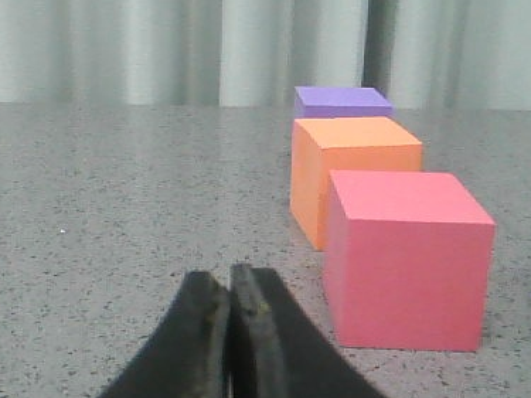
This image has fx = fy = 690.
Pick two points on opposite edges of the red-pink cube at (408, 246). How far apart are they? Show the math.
Real size ≈ 8.1 cm
Edge pixels: (404, 347), (412, 171)
Apparent size = √((412 − 404)² + (347 − 171)²) = 176 px
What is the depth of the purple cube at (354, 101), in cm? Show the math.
Real size ≈ 6.3 cm
Edge pixels: (295, 101), (387, 101)
Apparent size = 387 − 295 = 92 px
Distance = focal length × real size ÷ apparent size = 690 × 6.3 ÷ 92 = 47.2 cm
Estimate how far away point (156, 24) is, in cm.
69.3
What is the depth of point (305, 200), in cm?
40.8
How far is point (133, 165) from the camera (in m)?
0.525
